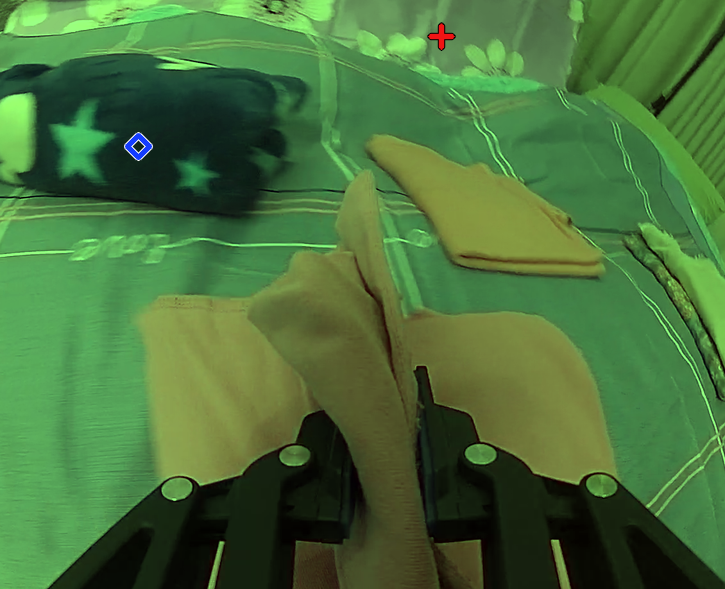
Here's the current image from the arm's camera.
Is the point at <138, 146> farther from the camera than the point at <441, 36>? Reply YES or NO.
NO
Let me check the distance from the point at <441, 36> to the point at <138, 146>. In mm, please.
849 mm
